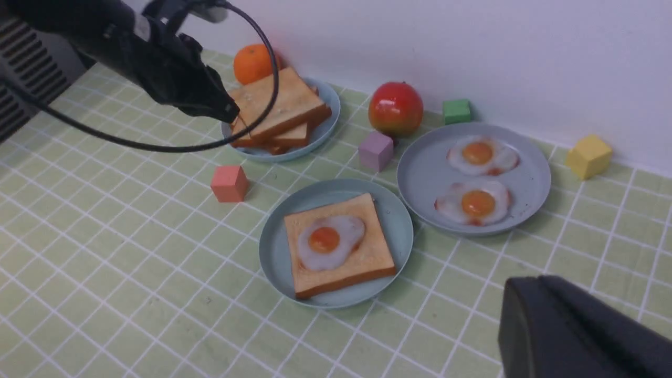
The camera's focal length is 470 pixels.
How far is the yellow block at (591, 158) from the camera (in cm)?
59.7
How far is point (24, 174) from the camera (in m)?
0.77
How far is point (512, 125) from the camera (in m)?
0.66
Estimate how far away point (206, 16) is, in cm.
52.7
